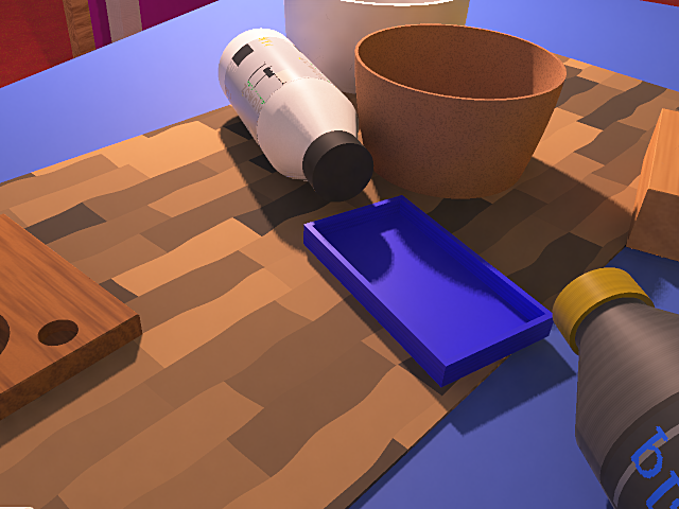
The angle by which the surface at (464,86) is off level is 79°.
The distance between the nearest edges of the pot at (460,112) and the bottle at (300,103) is 0.004 m.
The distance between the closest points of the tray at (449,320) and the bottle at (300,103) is 0.008 m.
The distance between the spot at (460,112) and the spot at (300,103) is 0.073 m.
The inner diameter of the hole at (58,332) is 0.013 m.
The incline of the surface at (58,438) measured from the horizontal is 0°.
